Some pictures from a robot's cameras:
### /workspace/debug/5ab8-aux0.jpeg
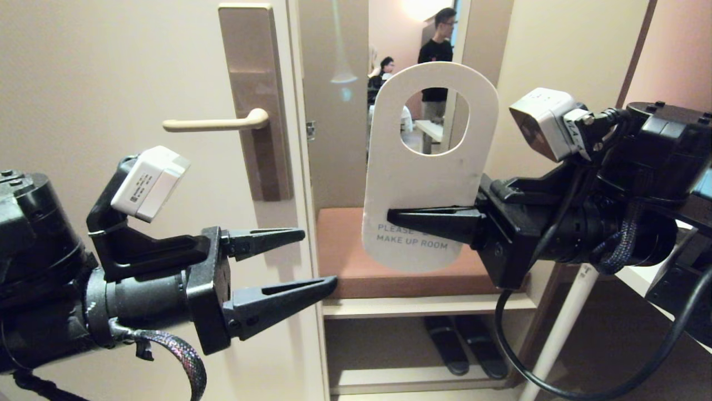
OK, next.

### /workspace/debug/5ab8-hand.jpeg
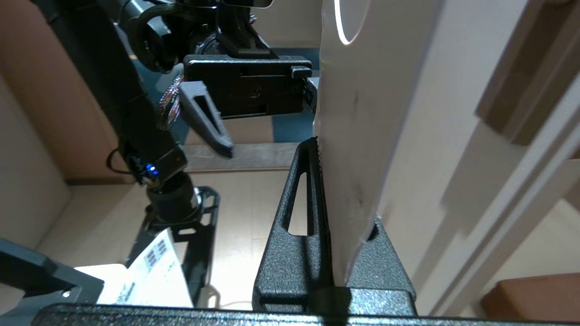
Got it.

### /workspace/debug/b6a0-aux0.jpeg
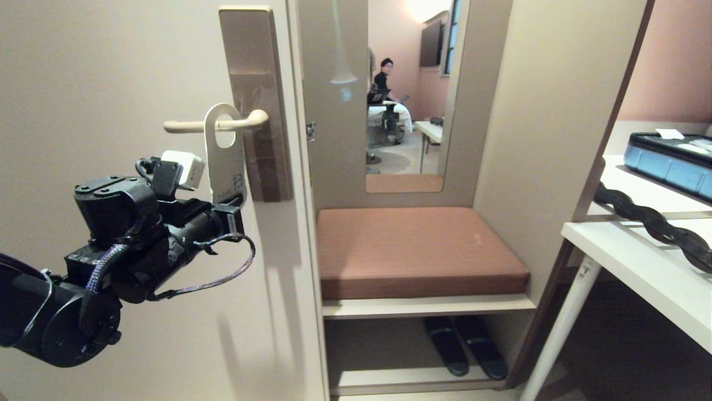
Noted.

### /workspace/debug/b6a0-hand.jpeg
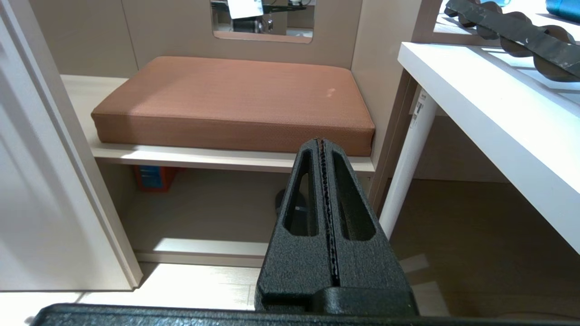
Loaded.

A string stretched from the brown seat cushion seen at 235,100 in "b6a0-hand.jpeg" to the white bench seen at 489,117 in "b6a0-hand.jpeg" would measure 0.59 m.
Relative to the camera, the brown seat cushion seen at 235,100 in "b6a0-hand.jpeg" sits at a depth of 0.76 m.
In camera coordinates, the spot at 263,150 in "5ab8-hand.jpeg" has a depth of 1.71 m.
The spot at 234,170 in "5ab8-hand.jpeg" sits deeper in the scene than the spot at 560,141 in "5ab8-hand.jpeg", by 1.31 m.
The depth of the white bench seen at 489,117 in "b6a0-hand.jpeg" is 0.30 m.
